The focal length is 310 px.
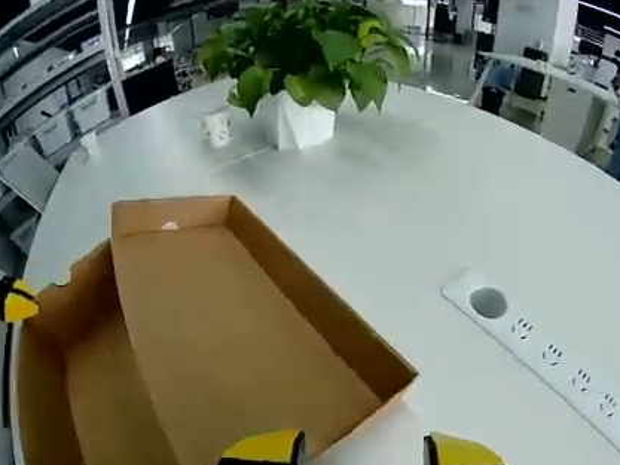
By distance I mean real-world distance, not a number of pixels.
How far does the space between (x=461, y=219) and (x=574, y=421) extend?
0.940ft

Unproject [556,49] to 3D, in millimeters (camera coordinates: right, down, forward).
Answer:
(3394, -3021, 3025)

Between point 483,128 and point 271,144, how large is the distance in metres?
0.49

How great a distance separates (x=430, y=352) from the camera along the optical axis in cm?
24.6

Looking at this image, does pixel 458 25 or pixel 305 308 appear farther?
pixel 458 25

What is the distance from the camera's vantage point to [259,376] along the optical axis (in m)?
0.20

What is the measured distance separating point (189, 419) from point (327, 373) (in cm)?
11.3

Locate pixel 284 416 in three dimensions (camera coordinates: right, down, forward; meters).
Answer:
(-0.020, 0.116, 0.176)

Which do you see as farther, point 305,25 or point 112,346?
point 305,25

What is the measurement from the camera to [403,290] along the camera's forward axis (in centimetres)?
30.4

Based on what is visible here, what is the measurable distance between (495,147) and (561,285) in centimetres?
38.3

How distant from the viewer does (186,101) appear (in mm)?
1183

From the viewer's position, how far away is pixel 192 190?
0.53m

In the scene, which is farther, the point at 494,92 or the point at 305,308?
the point at 494,92

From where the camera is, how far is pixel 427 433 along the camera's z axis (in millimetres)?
192

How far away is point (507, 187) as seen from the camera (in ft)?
1.44

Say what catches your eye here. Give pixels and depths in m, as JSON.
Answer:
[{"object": "potted plant", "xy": [301, 61], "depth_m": 0.439}, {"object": "paper cup", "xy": [217, 128], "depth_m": 0.636}, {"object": "power strip", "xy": [553, 366], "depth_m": 0.207}]

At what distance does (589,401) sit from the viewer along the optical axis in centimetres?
16.8
